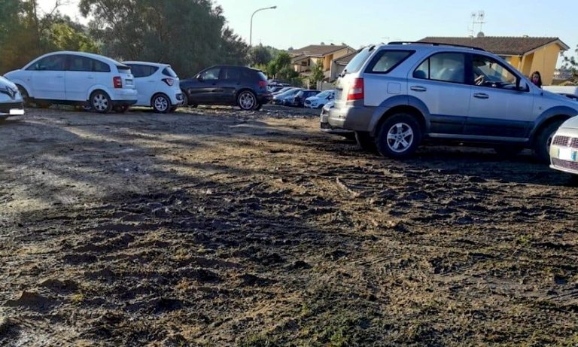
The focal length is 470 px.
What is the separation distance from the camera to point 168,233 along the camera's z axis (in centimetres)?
404

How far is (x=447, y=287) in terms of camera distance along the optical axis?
3.23 metres

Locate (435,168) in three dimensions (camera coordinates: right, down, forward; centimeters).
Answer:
(227, -8, 723)

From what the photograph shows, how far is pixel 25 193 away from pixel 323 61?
70683 mm

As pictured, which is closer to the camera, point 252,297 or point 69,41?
point 252,297

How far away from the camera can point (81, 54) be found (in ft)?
44.5

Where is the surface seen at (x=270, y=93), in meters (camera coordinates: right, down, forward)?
(-0.74, -3.22, 18.81)

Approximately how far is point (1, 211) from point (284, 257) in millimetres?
2864

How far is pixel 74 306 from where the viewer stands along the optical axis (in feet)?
9.40

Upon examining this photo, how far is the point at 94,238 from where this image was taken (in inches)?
152

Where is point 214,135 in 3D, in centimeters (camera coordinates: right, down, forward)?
(-162, -81, 1006)

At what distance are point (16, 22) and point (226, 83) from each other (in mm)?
13045

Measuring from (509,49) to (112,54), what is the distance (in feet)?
110

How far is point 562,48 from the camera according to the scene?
43.0 m

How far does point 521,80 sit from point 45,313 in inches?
310

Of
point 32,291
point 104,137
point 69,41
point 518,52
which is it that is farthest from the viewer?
point 518,52

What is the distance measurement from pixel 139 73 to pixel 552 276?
1440 centimetres

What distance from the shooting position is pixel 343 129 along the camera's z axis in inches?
316

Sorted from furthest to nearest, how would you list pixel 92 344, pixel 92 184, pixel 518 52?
1. pixel 518 52
2. pixel 92 184
3. pixel 92 344

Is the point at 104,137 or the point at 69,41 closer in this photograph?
the point at 104,137

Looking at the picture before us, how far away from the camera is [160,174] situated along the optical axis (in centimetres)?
618

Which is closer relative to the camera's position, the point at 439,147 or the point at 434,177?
the point at 434,177

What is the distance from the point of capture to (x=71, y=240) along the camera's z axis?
3.81 m
